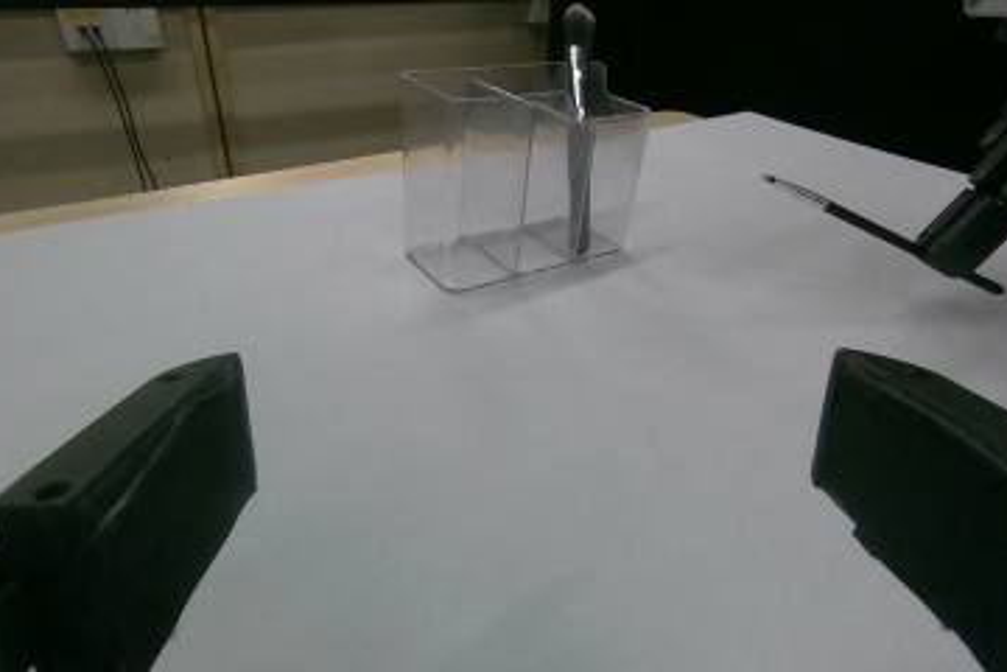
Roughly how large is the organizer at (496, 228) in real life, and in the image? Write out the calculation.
True size ≈ 13.4 cm
Opposite edges: (402, 182), (640, 168)
Apparent size = √((640 - 402)² + (182 - 168)²) = 238 px
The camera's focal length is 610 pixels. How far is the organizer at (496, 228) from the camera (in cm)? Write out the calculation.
Distance from the camera = focal length · true size / apparent size = 610 · 13.4 / 238 = 34.3 cm
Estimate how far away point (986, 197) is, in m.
0.297
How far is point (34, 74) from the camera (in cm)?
113.7
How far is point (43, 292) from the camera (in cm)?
30.6
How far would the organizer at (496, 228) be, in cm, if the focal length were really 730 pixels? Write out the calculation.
Distance from the camera = focal length · true size / apparent size = 730 · 13.4 / 238 = 41.1 cm
